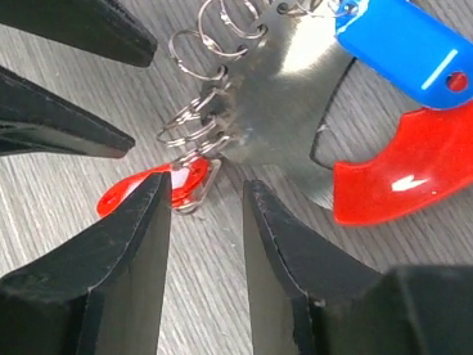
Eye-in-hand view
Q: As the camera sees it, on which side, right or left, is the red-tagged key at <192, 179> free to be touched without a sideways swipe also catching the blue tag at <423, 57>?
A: left
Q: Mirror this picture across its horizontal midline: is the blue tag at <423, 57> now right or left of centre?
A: right
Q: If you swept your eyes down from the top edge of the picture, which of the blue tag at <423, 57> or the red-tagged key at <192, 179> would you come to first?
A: the blue tag
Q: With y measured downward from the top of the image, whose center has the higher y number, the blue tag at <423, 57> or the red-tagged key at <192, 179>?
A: the red-tagged key
